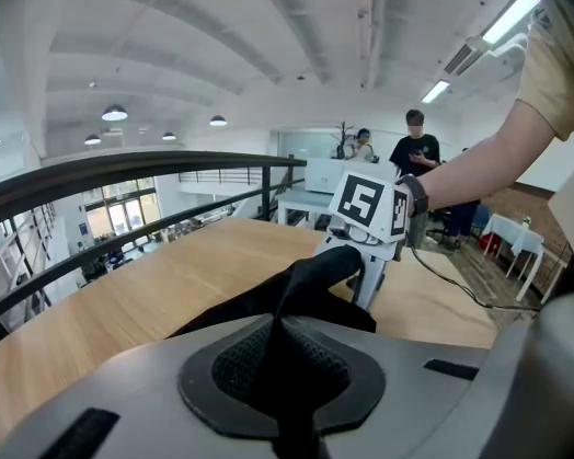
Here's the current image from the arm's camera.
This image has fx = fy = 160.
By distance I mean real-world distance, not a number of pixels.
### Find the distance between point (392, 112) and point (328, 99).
About 1.96 m.

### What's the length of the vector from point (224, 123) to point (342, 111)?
About 3.62 m.

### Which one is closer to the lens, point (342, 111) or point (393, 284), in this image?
Point (393, 284).

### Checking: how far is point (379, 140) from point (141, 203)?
About 8.64 m.

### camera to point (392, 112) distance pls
About 3.90 m.

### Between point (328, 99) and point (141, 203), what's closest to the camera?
Point (328, 99).

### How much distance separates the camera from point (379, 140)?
About 4.44 m.

